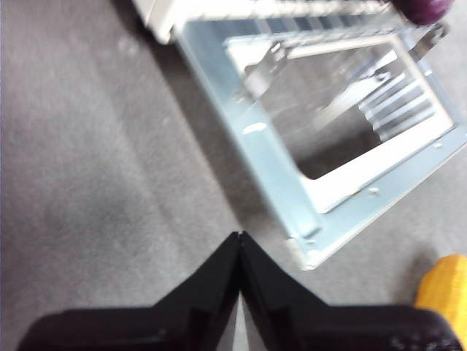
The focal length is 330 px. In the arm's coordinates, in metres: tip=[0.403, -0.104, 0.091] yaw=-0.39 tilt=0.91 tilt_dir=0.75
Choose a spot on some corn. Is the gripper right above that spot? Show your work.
Corn: pixel (441, 294)
Where the gripper would land: (173, 283)
Offset right in the picture ≈ 0.210 m
Offset up in the picture ≈ 0.002 m
Picture right, in the arm's axes = (cos(yaw), sin(yaw)) = (cos(-0.39), sin(-0.39)) = (0.925, -0.380)
Picture up, in the arm's axes = (-sin(yaw), cos(yaw)) = (0.380, 0.925)
Move = offset right × picture right + offset up × picture up = 0.210 × (0.925, -0.380) + 0.002 × (0.380, 0.925) = (0.195, -0.078) m
Target = tip + move = (0.403, -0.104) + (0.195, -0.078) = (0.598, -0.182) m
Length of the move = √(0.195² + (-0.078)²) = 0.210 m
Lined up (within 0.02 m)? 0.210 ≥ 0.02, so no
